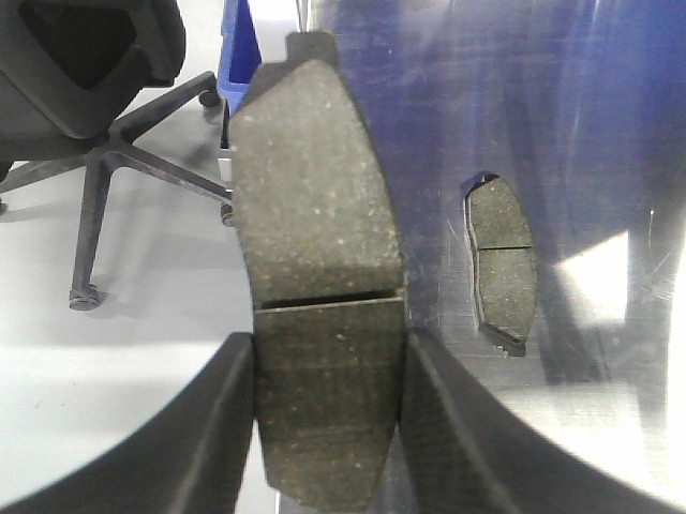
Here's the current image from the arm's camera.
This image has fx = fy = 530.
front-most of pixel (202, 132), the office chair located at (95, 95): the office chair located at (95, 95)
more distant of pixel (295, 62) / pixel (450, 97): pixel (450, 97)
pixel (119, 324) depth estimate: 117.2 cm
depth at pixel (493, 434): 7.6 cm
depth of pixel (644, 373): 28.2 cm
